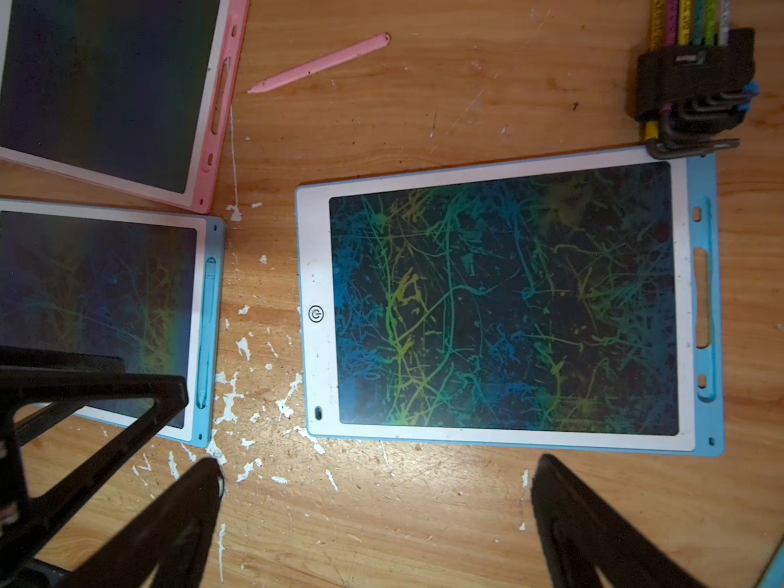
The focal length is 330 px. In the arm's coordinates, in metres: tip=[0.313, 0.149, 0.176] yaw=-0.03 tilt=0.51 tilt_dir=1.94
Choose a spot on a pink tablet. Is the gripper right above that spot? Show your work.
Pink tablet: at (104, 91)
Where the gripper would land: (425, 361)
Offset right in the image: about -0.299 m
Offset up in the image: about 0.220 m
Image right, in the arm's axes = (cos(yaw), sin(yaw)) = (cos(-0.03), sin(-0.03)) = (1.000, -0.030)
Image up, in the arm's axes = (-sin(yaw), cos(yaw)) = (0.030, 1.000)
Move = offset right * image right + offset up * image up = -0.299 * (1.000, -0.030) + 0.220 * (0.030, 1.000) = (-0.292, 0.229) m
Target = tip + move = (0.313, 0.149) + (-0.292, 0.229) = (0.021, 0.378) m
Distance to move = sqrt((-0.292)^2 + 0.229^2) = 0.371 m
Lined up (within 0.02 m)? 0.371 >= 0.02, so no
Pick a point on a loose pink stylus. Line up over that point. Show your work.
Loose pink stylus: at (320, 64)
Where the gripper would land: (425, 361)
Offset right in the image: about -0.084 m
Offset up in the image: about 0.217 m
Image right, in the arm's axes = (cos(yaw), sin(yaw)) = (cos(-0.03), sin(-0.03)) = (1.000, -0.030)
Image up, in the arm's axes = (-sin(yaw), cos(yaw)) = (0.030, 1.000)
Move = offset right * image right + offset up * image up = -0.084 * (1.000, -0.030) + 0.217 * (0.030, 1.000) = (-0.077, 0.220) m
Target = tip + move = (0.313, 0.149) + (-0.077, 0.220) = (0.236, 0.369) m
Distance to move = sqrt((-0.077)^2 + 0.220^2) = 0.233 m
Already lined up (within 0.02 m)? 0.233 >= 0.02, so no
